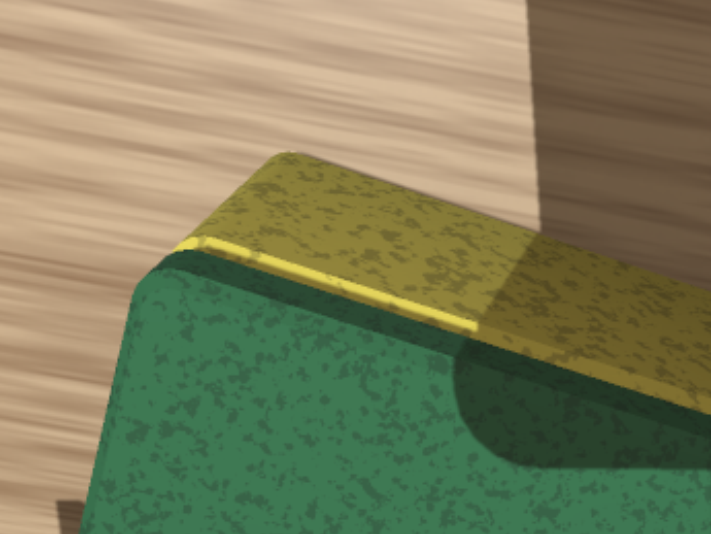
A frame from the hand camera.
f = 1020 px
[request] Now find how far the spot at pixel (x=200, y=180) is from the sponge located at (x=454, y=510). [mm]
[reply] around 48 millimetres
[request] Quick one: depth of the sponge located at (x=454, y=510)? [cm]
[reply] around 7 centimetres
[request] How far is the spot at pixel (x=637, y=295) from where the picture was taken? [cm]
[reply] around 9 centimetres
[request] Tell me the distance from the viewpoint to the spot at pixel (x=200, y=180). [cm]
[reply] around 11 centimetres
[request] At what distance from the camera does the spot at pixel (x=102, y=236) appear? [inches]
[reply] around 4 inches
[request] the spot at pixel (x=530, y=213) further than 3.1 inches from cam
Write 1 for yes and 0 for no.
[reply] 1
